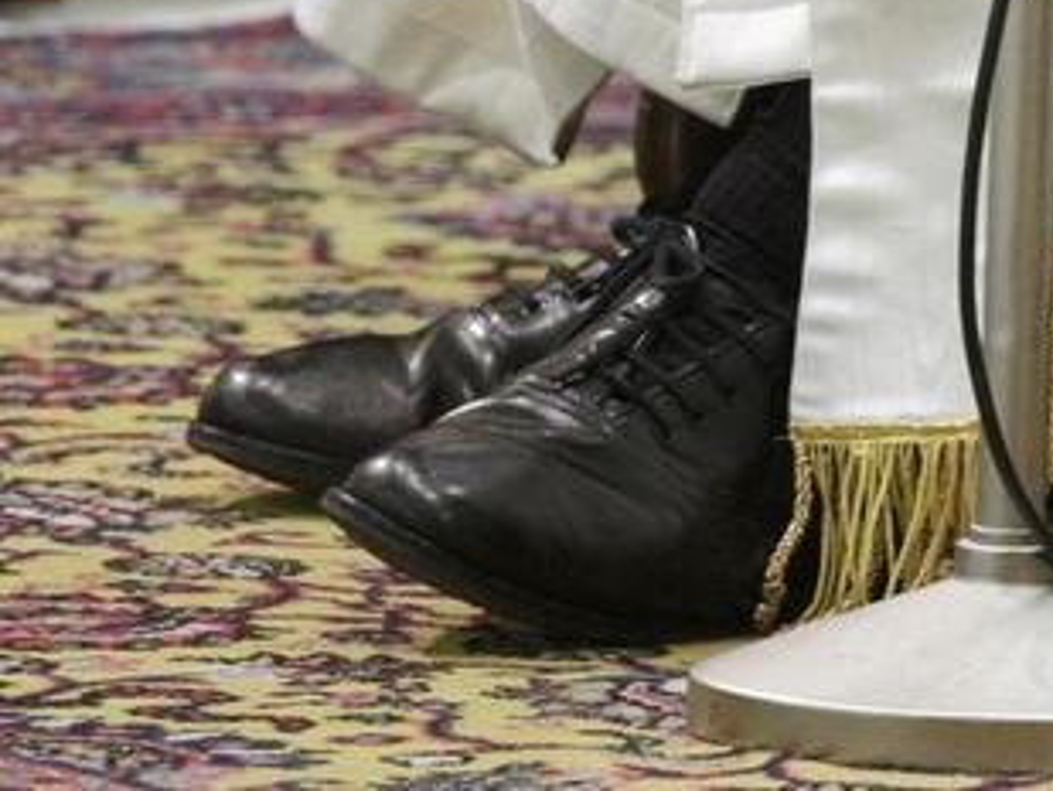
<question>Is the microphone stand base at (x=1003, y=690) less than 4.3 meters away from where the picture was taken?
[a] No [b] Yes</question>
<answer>[b]</answer>
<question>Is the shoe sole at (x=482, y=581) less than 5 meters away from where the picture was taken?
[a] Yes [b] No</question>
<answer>[a]</answer>
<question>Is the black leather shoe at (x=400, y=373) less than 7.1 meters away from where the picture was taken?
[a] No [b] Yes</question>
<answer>[b]</answer>
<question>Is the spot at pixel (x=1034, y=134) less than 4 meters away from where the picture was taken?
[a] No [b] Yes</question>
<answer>[b]</answer>
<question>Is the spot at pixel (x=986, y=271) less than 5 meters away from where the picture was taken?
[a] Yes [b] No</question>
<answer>[a]</answer>
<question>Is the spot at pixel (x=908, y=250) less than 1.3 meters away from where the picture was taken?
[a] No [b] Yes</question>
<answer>[a]</answer>
